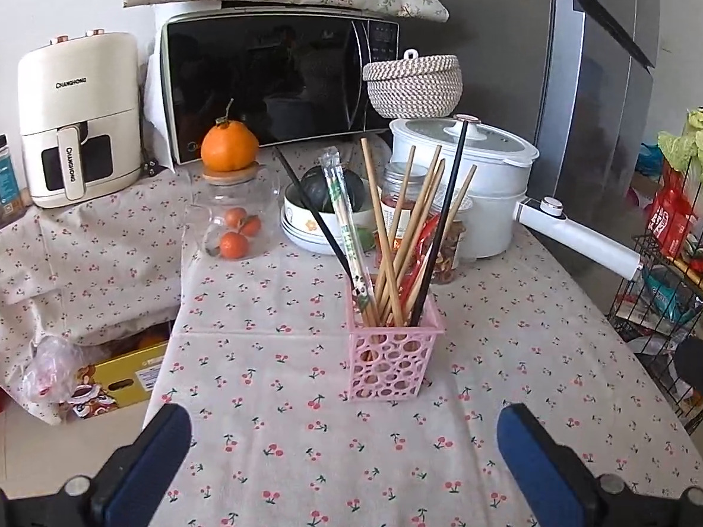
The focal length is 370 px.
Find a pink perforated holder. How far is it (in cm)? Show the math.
Location: (396, 355)
Edges: (348, 352), (432, 351)
Size in the image = sqrt((432 - 348)**2 + (352 - 351)**2) = 84 px
Real size ~ 7.2 cm
Distance = focal length * real size / size in the image = 370 * 7.2 / 84 = 31.7 cm
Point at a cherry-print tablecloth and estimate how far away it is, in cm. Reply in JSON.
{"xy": [335, 524], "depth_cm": 24.5}
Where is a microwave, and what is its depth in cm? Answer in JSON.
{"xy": [276, 85], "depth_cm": 53.7}
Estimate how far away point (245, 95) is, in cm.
51.7
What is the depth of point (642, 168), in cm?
172.6
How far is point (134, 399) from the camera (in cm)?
64.9
